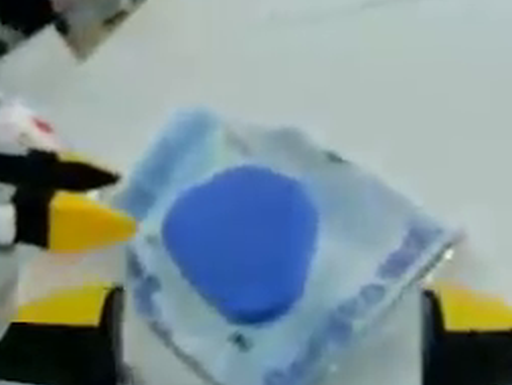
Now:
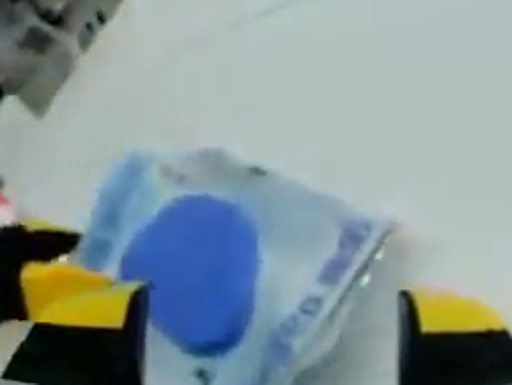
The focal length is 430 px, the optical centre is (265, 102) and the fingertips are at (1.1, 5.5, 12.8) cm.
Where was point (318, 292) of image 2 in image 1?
[380, 282]
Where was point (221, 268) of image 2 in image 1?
[275, 242]
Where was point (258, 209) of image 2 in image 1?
[322, 193]
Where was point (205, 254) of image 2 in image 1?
[260, 225]
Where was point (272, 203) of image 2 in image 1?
[339, 190]
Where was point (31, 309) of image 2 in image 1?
[53, 240]
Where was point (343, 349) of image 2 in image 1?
[388, 340]
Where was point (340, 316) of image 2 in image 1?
[400, 307]
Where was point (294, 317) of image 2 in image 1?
[354, 300]
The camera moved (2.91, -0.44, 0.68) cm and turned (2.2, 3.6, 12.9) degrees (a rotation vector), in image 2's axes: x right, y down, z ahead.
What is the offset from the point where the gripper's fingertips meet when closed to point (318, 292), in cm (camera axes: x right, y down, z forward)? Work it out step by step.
Same point in image 1: (380, 282)
Lens distortion: too large to triangulate
Depth by eye ≈ 14.1 cm
Right of the camera ≈ 1.9 cm
Down from the camera ≈ 6.7 cm
From the fingertips = (right, down, depth) − fingertips = (1.9, 6.7, 14.1) − (1.1, 5.5, 12.8) = (0.8, 1.2, 1.3) cm
Between the fingers? maybe
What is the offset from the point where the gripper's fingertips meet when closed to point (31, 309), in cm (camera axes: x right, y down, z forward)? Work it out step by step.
Same point in image 1: (53, 240)
Lens distortion: too large to triangulate
Depth by eye ≈ 17.4 cm
Right of the camera ≈ -11.7 cm
Down from the camera ≈ 10.3 cm
From the fingertips = (right, down, depth) − fingertips = (-11.7, 10.3, 17.4) − (1.1, 5.5, 12.8) = (-12.8, 4.8, 4.6) cm
Between the fingers? no
